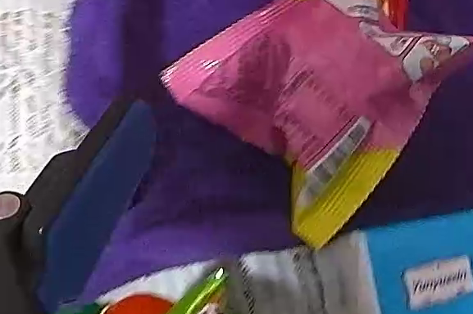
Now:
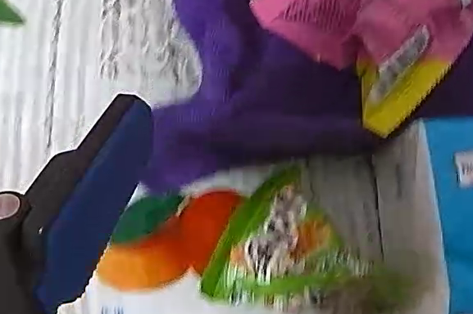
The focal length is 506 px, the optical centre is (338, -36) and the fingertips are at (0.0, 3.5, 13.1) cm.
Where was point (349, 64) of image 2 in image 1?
[278, 151]
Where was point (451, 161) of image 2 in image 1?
[399, 279]
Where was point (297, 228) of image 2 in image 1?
out of view
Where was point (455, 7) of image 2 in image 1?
[402, 86]
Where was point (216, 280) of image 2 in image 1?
out of view
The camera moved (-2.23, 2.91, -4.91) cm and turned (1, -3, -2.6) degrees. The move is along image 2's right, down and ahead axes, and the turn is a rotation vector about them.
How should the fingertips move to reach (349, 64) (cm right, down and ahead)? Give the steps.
In image 1: (278, 151)
Lens distortion: large, but it has little effect on this depth
With the camera's turn undone = (278, 151) rotated by (-1, 3, 2.6) degrees = (296, 158)
Disparity in y = 158 - 64 = 94 px
Pixels from centre = 158 - (-36) = 194 px
Depth = (focal length * move down - pixels from centre * move ahead) / disparity = (506 * 2.91 - 194 * (-4.91)) / 94 = (1472.46 - (-952.54)) / 94 = 2425 / 94 = 25.8 cm
Right of the camera = (x - centre x) * depth / focal length = (349 - 338) * 25.8 / 506 = 0.6 cm
Down from the camera = (y - centre y) * depth / focal length = (64 - (-36)) * 25.8 / 506 = 5.1 cm
From the fingertips = (right, down, depth) - fingertips = (0.6, 5.1, 25.8) - (0.0, 3.5, 13.1) = (0.6, 1.6, 12.7) cm
Between the fingers? no
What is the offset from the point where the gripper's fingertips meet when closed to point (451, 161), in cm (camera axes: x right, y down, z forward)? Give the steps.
In image 1: (399, 279)
Lens distortion: too large to triangulate
Depth by eye: about 19.1 cm
Right of the camera: about 4.6 cm
Down from the camera: about 8.0 cm
From the fingertips = (right, down, depth) - fingertips = (4.6, 8.0, 19.1) - (0.0, 3.5, 13.1) = (4.6, 4.5, 6.0) cm
Between the fingers? no
